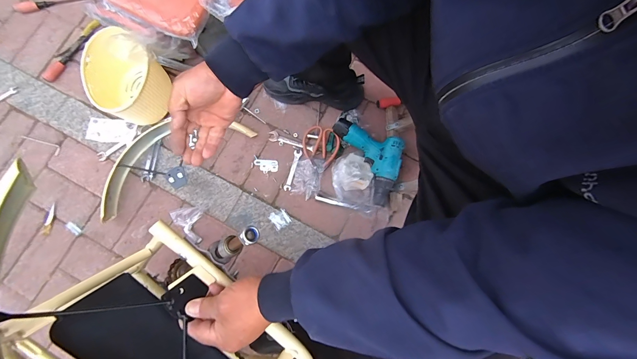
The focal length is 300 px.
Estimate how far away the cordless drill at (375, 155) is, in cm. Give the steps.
Opposite edges: (340, 117), (386, 204)
Real size across the view ≈ 26.2 cm
Size in pixels = √((386 - 340)² + (204 - 117)²) = 98 px
Depth = focal length × real size / size in pixels = 300 × 26.2 / 98 = 80.2 cm
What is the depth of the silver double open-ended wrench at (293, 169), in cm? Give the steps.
Opposite edges: (299, 148), (285, 191)
Real size across the view ≈ 12.4 cm
Size in pixels = √((299 - 285)² + (191 - 148)²) = 45 px
Depth = focal length × real size / size in pixels = 300 × 12.4 / 45 = 82.7 cm
